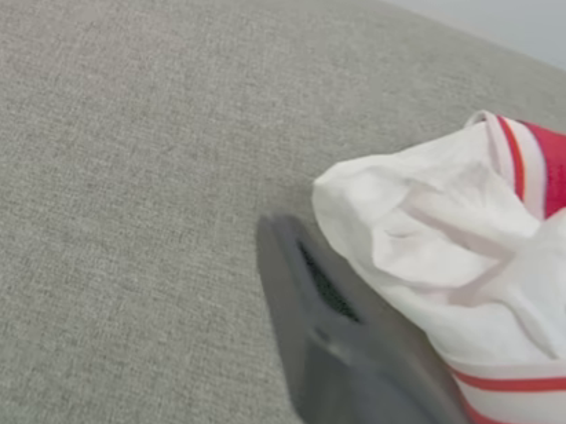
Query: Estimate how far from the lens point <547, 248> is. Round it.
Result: 22 cm
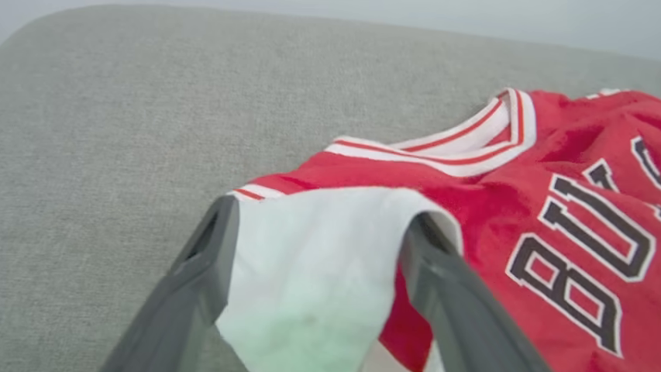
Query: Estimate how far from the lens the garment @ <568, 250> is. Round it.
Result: 20 cm
